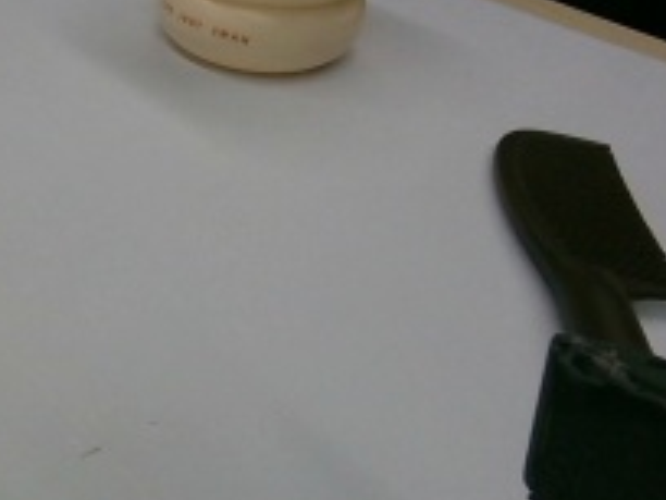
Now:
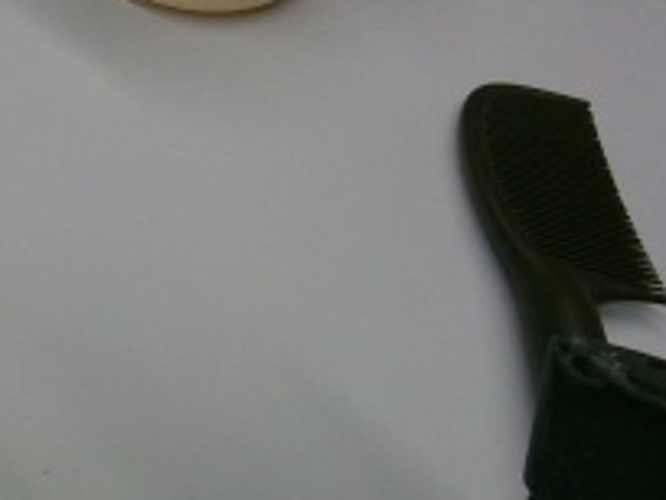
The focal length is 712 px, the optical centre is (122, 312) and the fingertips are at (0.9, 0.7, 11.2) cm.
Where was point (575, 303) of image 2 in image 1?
[612, 301]
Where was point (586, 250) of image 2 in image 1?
[616, 259]
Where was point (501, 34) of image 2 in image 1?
[526, 93]
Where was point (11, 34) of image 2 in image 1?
[98, 89]
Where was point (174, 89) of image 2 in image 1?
[241, 134]
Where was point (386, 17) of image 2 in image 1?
[423, 79]
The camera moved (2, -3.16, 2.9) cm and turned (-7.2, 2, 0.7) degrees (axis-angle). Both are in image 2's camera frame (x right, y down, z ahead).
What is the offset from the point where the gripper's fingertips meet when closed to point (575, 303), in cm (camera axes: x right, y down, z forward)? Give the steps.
In image 1: (612, 301)
Lens distortion: small
Corrected for the turn = (612, 301) rotated by (7.2, -2, -0.7) degrees = (580, 206)
Parallax in y = 206 - 303 = -97 px
Pixels from centre = 206 - 312 = -106 px
Depth = (focal length * move down - pixels from centre * move ahead) / parallax = (712 * (-3.16) - (-106) * 2.9) / (-97) = (-2249.92 - (-307.4)) / (-97) = -1942.52 / (-97) = 20.0 cm
Right of the camera = (x - centre x) * depth / focal length = (575 - 122) * 20.0 / 712 = 12.7 cm
Down from the camera = (y - centre y) * depth / focal length = (303 - 312) * 20.0 / 712 = -0.3 cm
From the fingertips = (right, down, depth) - fingertips = (12.7, -0.3, 20.0) - (0.9, 0.7, 11.2) = (11.8, -1.0, 8.8) cm
Between the fingers? no
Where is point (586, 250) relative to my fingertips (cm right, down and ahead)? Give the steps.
In image 1: (616, 259)
Lens distortion: small
Corrected for the turn = (616, 259) rotated by (7.2, -2, -0.7) degrees = (587, 164)
Parallax in y = 164 - 250 = -86 px
Pixels from centre = 164 - 312 = -148 px
Depth = (focal length * move down - pixels from centre * move ahead) / parallax = (712 * (-3.16) - (-148) * 2.9) / (-86) = (-2249.92 - (-429.2)) / (-86) = -1820.72 / (-86) = 21.2 cm
Right of the camera = (x - centre x) * depth / focal length = (586 - 122) * 21.2 / 712 = 13.8 cm
Down from the camera = (y - centre y) * depth / focal length = (250 - 312) * 21.2 / 712 = -1.8 cm
From the fingertips = (right, down, depth) - fingertips = (13.8, -1.8, 21.2) - (0.9, 0.7, 11.2) = (12.9, -2.5, 10.0) cm
Between the fingers? no
